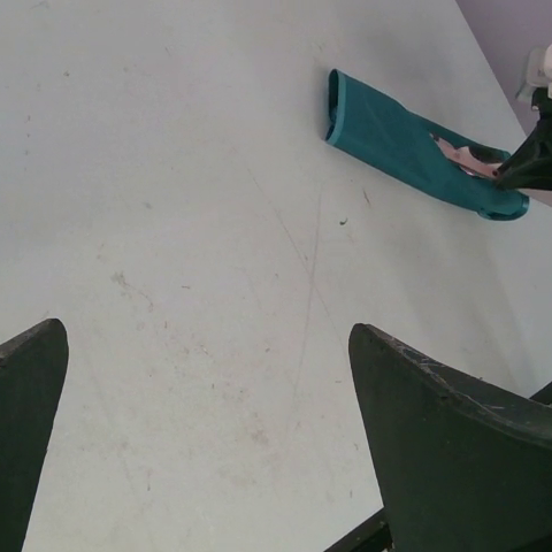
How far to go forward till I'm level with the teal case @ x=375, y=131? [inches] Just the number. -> 14.5
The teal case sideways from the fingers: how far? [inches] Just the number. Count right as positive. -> +7.0
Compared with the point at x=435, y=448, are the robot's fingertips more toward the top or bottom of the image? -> top
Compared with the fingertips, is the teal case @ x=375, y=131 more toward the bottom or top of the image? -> top
